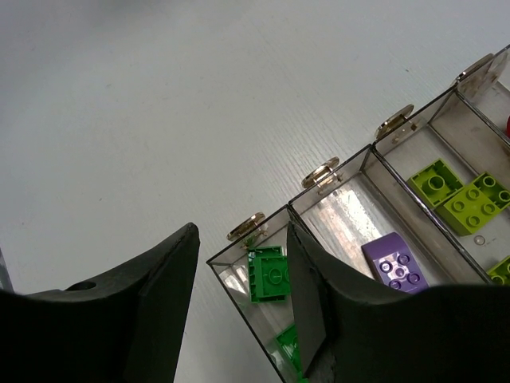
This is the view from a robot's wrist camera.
**Find: distance between gripper tips and the purple lego seen at 388,255.**
About 16.7 centimetres

**What's the lateral misalignment of the green lego seen at 436,183 relative to the jaws?**
Right 16.5 centimetres

**How much approach distance remains between the fingertips and the green lego seen at 436,183?**
About 10.0 centimetres

